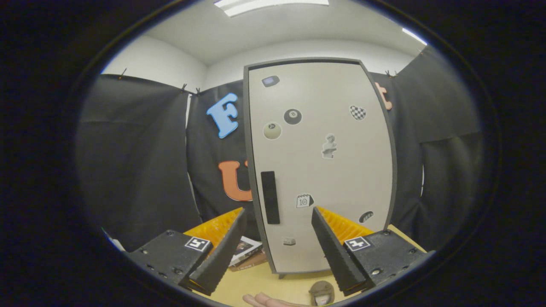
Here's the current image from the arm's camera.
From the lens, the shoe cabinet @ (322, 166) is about 12.4 in away.
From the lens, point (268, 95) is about 13.4 in away.
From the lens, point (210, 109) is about 40.4 in away.
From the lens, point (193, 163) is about 38.2 in away.
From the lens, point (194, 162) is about 38.2 in away.
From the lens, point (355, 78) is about 11.6 in away.
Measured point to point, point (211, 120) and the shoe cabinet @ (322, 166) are 40.5 in apart.
